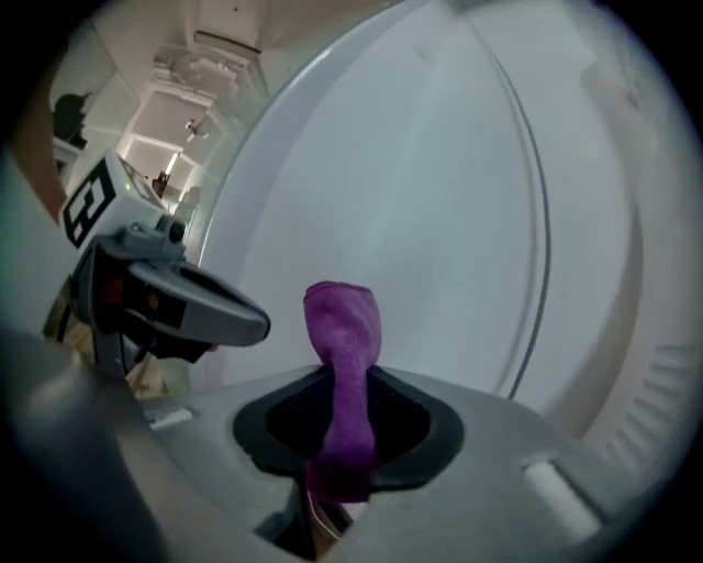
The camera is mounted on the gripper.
Depth-wise, how much farther is the point at (366,219) than the point at (411,352)?
approximately 9.1 centimetres
What's the range from the camera to the point at (349,207)?
approximately 31.5 centimetres
How far does the camera sit from the point at (337,167)?
approximately 28.7 centimetres
distance from the point at (258,175) to the point at (461,152)?
approximately 38.1 centimetres
Can you tell how far the point at (404,250) is from the camera?
approximately 29.6 centimetres
